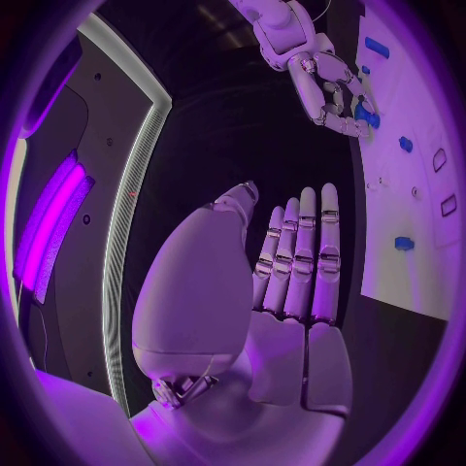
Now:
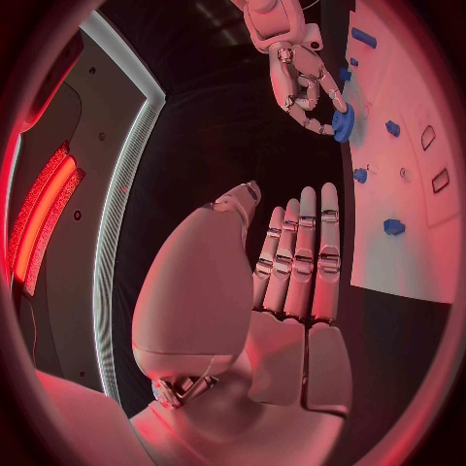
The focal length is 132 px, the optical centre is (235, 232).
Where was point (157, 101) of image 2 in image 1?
[164, 105]
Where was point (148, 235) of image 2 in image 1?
[157, 239]
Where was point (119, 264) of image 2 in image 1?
[129, 268]
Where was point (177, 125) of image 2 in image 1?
[184, 129]
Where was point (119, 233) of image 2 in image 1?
[128, 237]
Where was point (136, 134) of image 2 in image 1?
[143, 139]
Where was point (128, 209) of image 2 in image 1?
[137, 213]
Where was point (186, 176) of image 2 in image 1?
[195, 180]
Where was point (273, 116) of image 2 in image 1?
[280, 118]
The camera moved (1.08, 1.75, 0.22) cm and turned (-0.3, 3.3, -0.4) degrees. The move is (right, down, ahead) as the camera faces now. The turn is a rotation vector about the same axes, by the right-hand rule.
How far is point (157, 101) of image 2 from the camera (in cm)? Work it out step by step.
Same point in image 1: (164, 105)
Lens distortion: too large to triangulate
Depth ≈ 125.1 cm
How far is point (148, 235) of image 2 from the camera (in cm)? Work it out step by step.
Same point in image 1: (157, 239)
Lens distortion: too large to triangulate
Depth ≈ 90.4 cm
